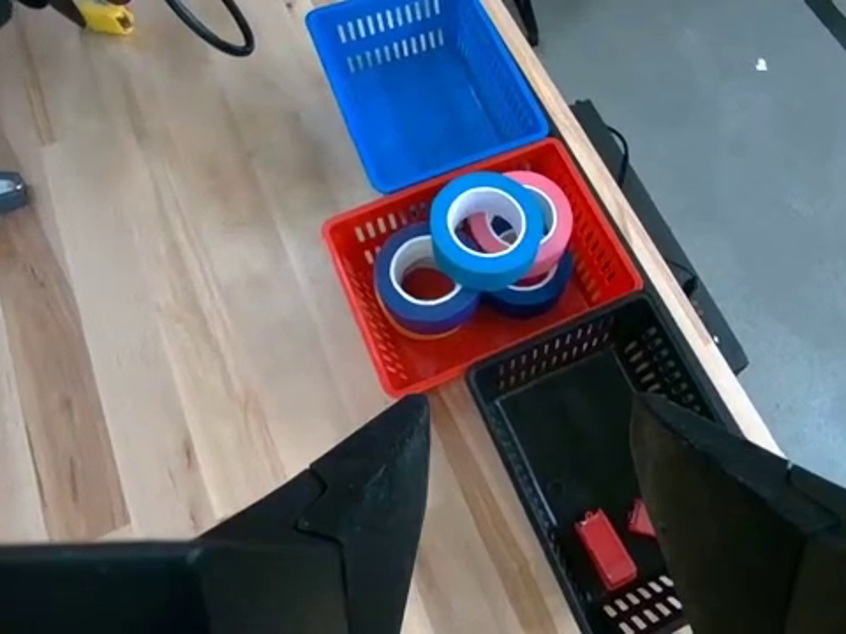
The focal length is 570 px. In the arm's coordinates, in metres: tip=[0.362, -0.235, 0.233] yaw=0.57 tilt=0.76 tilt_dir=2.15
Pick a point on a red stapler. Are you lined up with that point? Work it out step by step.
Red stapler: at (605, 546)
Going straight down, the gripper lands at: (503, 511)
Error right in the picture ≈ 0.054 m
Error up in the picture ≈ -0.019 m
Picture right, in the arm's axes = (cos(yaw), sin(yaw)) = (cos(0.57), sin(0.57)) = (0.842, 0.540)
Picture up, in the arm's axes = (-sin(yaw), cos(yaw)) = (-0.540, 0.842)
Move = error right × picture right + error up × picture up = 0.054 × (0.842, 0.540) + (-0.019) × (-0.540, 0.842) = (0.056, 0.013) m
Goal = tip + move = (0.362, -0.235) + (0.056, 0.013) = (0.418, -0.222) m
Length of the move = √(0.056² + 0.013²) = 0.057 m
Lined up (within 0.02 m)? 0.057 ≥ 0.02, so no
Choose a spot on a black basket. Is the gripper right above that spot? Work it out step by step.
Black basket: at (589, 414)
Going straight down, the gripper lands at: (503, 511)
Error right in the picture ≈ 0.052 m
Error up in the picture ≈ 0.056 m
Picture right, in the arm's axes = (cos(yaw), sin(yaw)) = (cos(0.57), sin(0.57)) = (0.842, 0.540)
Picture up, in the arm's axes = (-sin(yaw), cos(yaw)) = (-0.540, 0.842)
Move = error right × picture right + error up × picture up = 0.052 × (0.842, 0.540) + 0.056 × (-0.540, 0.842) = (0.014, 0.075) m
Goal = tip + move = (0.362, -0.235) + (0.014, 0.075) = (0.376, -0.160) m
Length of the move = √(0.014² + 0.075²) = 0.076 m
Lined up (within 0.02 m)? 0.076 ≥ 0.02, so no
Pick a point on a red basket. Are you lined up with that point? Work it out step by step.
Red basket: at (374, 340)
Going straight down, the gripper lands at: (503, 511)
Error right in the picture ≈ -0.072 m
Error up in the picture ≈ 0.084 m
Picture right, in the arm's axes = (cos(yaw), sin(yaw)) = (cos(0.57), sin(0.57)) = (0.842, 0.540)
Picture up, in the arm's axes = (-sin(yaw), cos(yaw)) = (-0.540, 0.842)
Move = error right × picture right + error up × picture up = -0.072 × (0.842, 0.540) + 0.084 × (-0.540, 0.842) = (-0.106, 0.032) m
Goal = tip + move = (0.362, -0.235) + (-0.106, 0.032) = (0.256, -0.203) m
Length of the move = √((-0.106)² + 0.032²) = 0.111 m
Lined up (within 0.02 m)? 0.111 ≥ 0.02, so no
